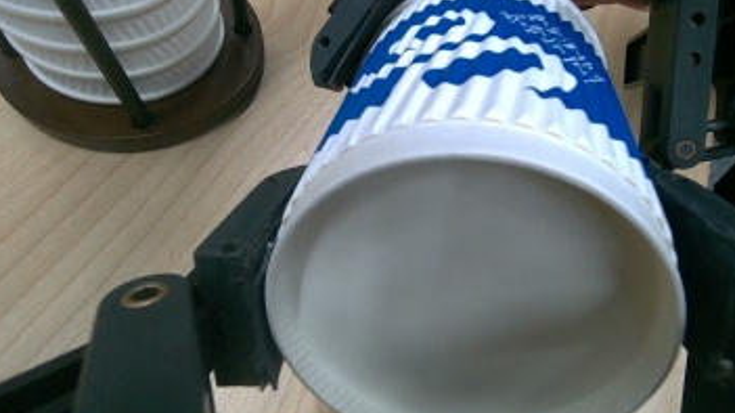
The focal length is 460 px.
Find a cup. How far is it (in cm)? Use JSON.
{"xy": [474, 286], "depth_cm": 6.6}
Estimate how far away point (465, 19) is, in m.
0.081
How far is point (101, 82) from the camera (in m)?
0.173
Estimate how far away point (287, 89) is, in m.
0.220
